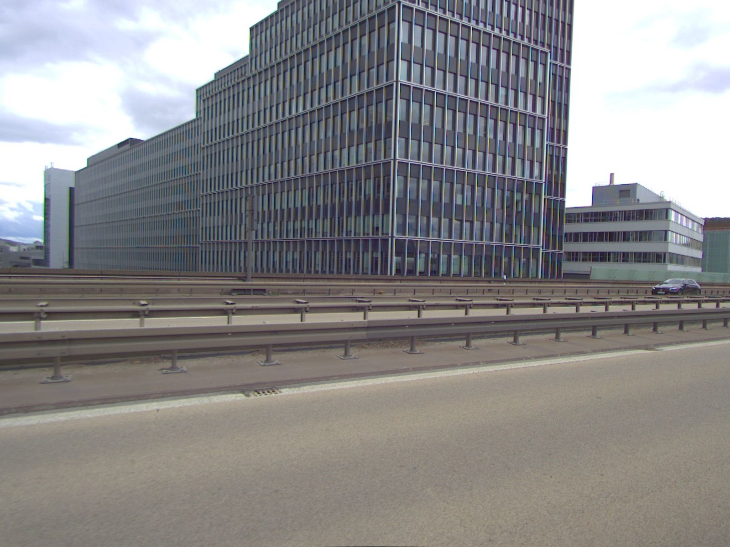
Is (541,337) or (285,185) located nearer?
(541,337)

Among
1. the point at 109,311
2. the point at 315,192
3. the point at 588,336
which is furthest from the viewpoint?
the point at 315,192

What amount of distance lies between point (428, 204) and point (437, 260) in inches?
255

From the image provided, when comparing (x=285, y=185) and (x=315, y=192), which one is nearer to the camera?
(x=315, y=192)

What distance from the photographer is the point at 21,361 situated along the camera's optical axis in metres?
5.99

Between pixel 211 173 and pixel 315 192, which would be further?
pixel 211 173

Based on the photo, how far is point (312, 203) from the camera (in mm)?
60685

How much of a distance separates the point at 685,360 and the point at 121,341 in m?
9.27

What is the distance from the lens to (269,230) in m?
67.7

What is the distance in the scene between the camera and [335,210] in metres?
57.5

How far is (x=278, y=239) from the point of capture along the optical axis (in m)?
66.7

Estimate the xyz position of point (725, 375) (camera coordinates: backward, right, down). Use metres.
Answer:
(-6.88, 5.65, 1.53)

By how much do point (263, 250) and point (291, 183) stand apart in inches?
448

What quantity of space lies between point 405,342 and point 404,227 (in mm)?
43493

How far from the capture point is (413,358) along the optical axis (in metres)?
7.41

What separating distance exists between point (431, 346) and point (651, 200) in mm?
86604

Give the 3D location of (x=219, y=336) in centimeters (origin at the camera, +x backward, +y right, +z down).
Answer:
(-624, -201, 83)

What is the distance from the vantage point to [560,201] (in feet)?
245

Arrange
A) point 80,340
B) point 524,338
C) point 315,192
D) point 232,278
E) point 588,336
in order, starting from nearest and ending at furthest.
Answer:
point 80,340, point 524,338, point 588,336, point 232,278, point 315,192

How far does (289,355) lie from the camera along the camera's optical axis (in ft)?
24.0

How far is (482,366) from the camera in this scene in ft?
23.9

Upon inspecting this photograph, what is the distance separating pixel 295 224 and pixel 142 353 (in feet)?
188

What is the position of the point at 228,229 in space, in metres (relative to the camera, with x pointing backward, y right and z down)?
(-76.96, -23.19, -7.11)
